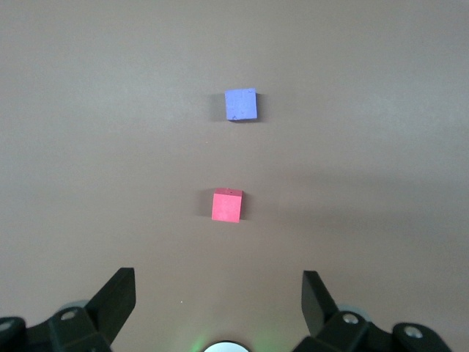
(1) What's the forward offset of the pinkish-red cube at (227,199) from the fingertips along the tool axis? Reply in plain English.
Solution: The remaining forward travel before the fingers are even with the pinkish-red cube at (227,199) is 17.5 inches.
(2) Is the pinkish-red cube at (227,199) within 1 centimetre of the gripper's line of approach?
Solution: nope
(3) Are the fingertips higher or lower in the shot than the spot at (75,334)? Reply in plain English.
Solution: In the shot, the fingertips appear higher than the spot at (75,334).
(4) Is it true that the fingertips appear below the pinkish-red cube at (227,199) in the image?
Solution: Yep.
